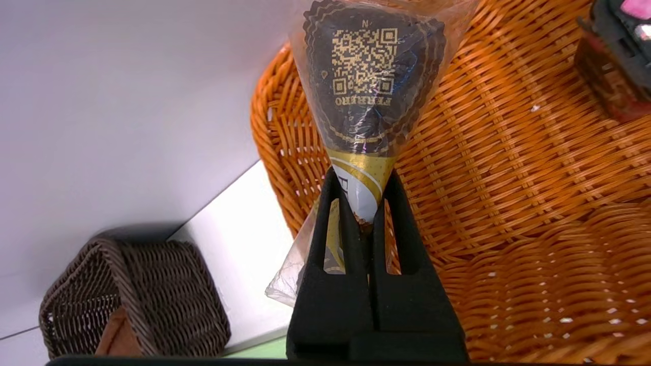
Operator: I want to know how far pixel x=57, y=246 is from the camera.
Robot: 0.324 meters
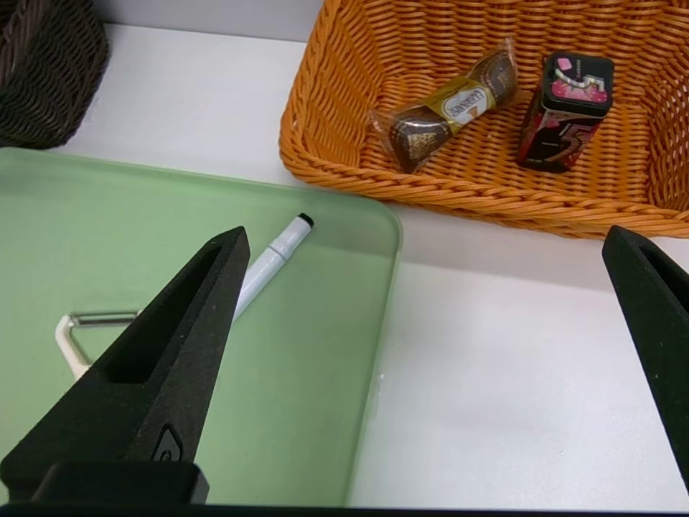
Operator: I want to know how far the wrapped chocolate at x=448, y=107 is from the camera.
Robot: 0.345 meters
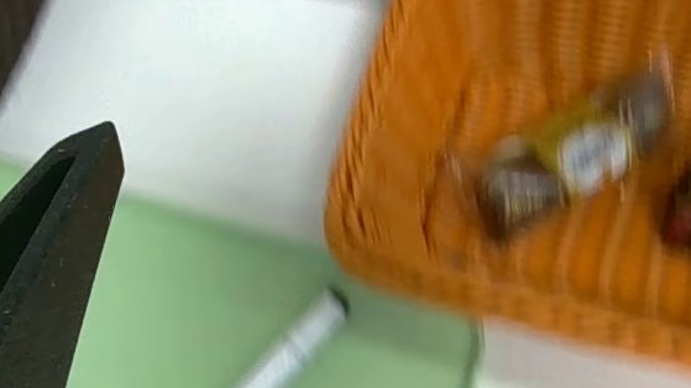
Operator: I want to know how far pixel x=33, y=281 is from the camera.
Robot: 0.092 meters
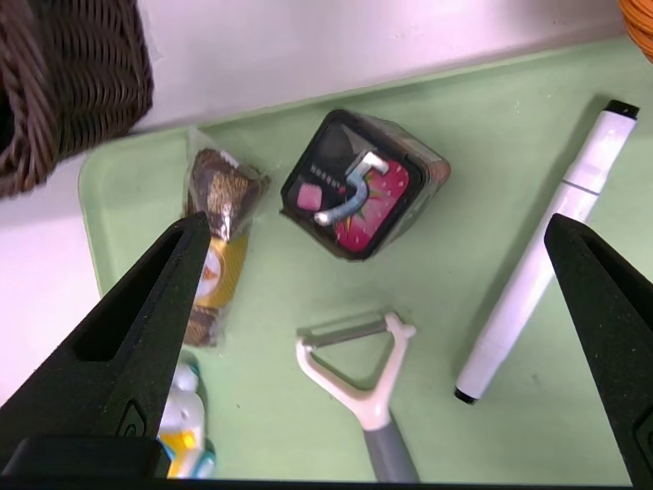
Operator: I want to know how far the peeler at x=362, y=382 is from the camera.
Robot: 0.252 meters
